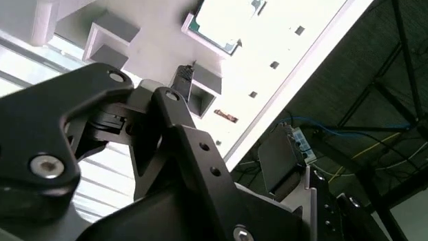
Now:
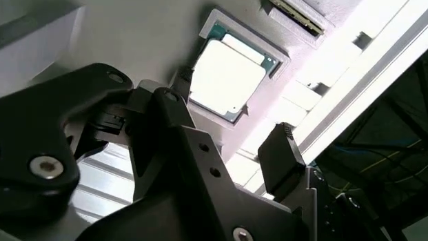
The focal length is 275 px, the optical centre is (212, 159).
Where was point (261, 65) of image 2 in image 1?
[251, 3]
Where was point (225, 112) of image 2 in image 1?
[225, 44]
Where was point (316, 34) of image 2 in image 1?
out of view
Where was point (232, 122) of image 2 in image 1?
[230, 54]
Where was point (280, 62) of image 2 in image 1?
[265, 2]
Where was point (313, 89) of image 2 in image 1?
[293, 30]
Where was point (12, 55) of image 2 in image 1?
out of view
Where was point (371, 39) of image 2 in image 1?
out of view
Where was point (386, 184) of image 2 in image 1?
[378, 170]
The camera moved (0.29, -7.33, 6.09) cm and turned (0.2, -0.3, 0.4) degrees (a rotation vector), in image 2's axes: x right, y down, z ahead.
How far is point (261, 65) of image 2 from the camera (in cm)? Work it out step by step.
Same point in image 1: (251, 3)
Lens distortion: small
Without the rotation = (251, 3) rotated by (-0.2, 0.3, -0.4) degrees = (251, 4)
Disparity in y = 4 - 65 = -61 px
Pixels from centre = 4 - 159 = -155 px
Depth = (focal length * move down - pixels from centre * move ahead) / disparity = (275 * (-7.33) - (-155) * 6.09) / (-61) = (-2015.75 - (-943.95)) / (-61) = -1071.8 / (-61) = 17.6 cm
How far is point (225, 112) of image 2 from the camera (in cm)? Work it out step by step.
Same point in image 1: (225, 44)
Lens distortion: small
Without the rotation = (225, 44) rotated by (-0.2, 0.3, -0.4) degrees = (226, 45)
Disparity in y = 45 - 112 = -67 px
Pixels from centre = 45 - 159 = -114 px
Depth = (focal length * move down - pixels from centre * move ahead) / disparity = (275 * (-7.33) - (-114) * 6.09) / (-67) = (-2015.75 - (-694.26)) / (-67) = -1321.49 / (-67) = 19.7 cm
